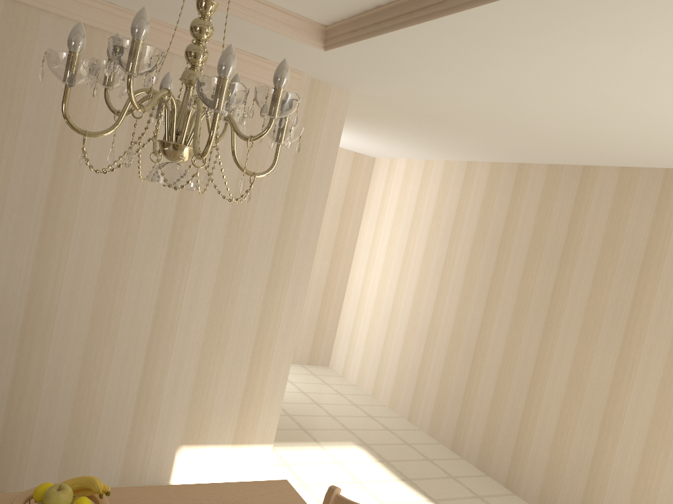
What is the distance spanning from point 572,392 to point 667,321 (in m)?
0.83

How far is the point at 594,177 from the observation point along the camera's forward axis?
4.20 metres

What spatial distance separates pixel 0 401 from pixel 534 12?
2940mm

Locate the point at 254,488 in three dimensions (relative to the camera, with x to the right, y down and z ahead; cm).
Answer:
(-27, 80, 196)

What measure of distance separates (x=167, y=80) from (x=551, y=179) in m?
3.72

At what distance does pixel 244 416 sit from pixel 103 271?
4.07 ft

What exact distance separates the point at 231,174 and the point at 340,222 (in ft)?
11.1

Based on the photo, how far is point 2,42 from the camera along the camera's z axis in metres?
2.66

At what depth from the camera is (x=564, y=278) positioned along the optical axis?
428 centimetres

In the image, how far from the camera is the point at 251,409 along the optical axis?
3588 millimetres

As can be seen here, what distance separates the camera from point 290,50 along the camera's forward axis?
295 cm

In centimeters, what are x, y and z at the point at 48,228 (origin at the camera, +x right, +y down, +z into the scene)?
(-142, -12, 288)

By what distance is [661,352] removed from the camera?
3596 mm

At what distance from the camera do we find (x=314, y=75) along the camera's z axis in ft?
11.1

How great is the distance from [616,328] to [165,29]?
130 inches

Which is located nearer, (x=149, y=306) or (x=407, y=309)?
(x=149, y=306)

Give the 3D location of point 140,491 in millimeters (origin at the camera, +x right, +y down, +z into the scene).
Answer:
(-600, 733, 1784)

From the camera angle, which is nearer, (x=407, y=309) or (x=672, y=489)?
(x=672, y=489)

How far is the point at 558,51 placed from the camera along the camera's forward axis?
2.15m

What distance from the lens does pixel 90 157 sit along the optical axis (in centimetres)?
292

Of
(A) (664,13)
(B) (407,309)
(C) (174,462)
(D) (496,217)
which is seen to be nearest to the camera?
(A) (664,13)

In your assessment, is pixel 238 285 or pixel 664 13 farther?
pixel 238 285

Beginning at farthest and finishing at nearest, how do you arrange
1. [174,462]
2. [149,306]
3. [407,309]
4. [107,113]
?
1. [407,309]
2. [174,462]
3. [149,306]
4. [107,113]
